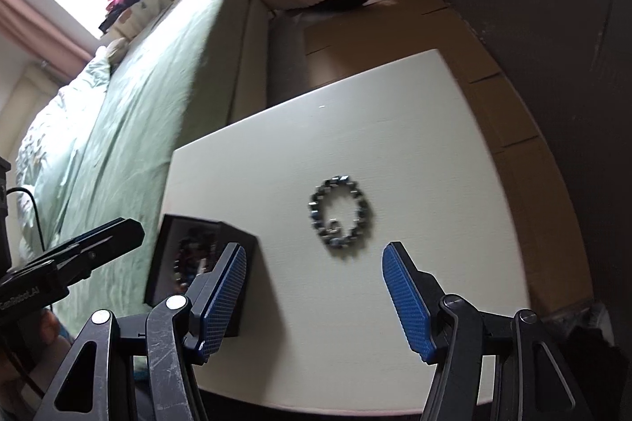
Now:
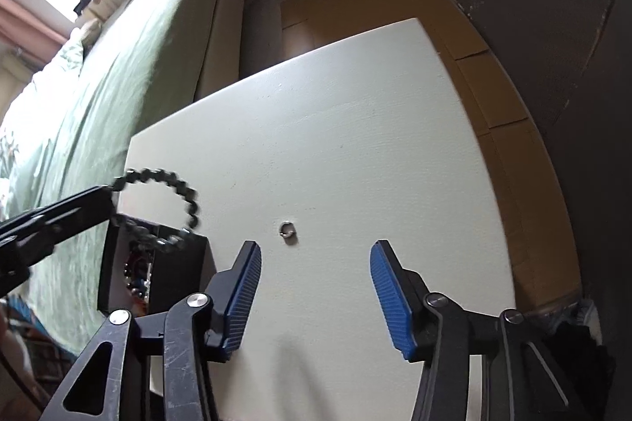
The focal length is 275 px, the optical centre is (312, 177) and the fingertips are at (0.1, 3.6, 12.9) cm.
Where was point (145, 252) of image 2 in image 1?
[196, 250]
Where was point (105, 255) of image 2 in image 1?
[156, 252]
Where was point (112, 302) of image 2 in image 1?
[158, 297]
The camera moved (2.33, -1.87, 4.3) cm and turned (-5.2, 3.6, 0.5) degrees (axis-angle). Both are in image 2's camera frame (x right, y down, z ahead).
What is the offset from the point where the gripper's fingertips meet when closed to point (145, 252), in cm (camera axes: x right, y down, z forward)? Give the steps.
Match in image 1: (196, 250)
Lens distortion: too large to triangulate
Depth by eye ≈ 23.5 cm
Right of the camera ≈ -17.0 cm
Down from the camera ≈ 7.6 cm
From the fingertips = (right, down, depth) - fingertips = (-17.0, 7.6, 23.5) - (0.1, 3.6, 12.9) = (-17.1, 4.0, 10.6) cm
Between the fingers? no
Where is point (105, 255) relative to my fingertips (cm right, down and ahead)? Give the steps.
Match in image 1: (156, 252)
Lens distortion: too large to triangulate
Depth by eye ≈ 22.2 cm
Right of the camera ≈ -22.0 cm
Down from the camera ≈ 8.3 cm
From the fingertips = (right, down, depth) - fingertips = (-22.0, 8.3, 22.2) - (0.1, 3.6, 12.9) = (-22.1, 4.7, 9.3) cm
Between the fingers? no
